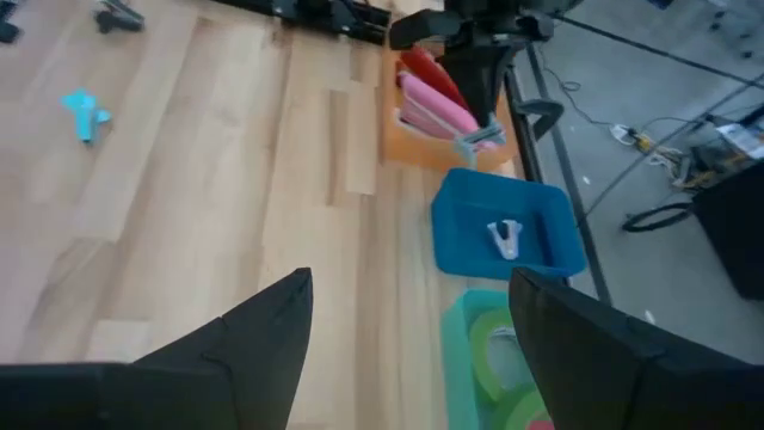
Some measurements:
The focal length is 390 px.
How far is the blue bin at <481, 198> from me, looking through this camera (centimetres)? 54.4 cm.
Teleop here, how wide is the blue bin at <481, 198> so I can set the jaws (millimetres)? Best guess: 135 mm.
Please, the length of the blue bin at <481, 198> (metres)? Around 0.195 m long.
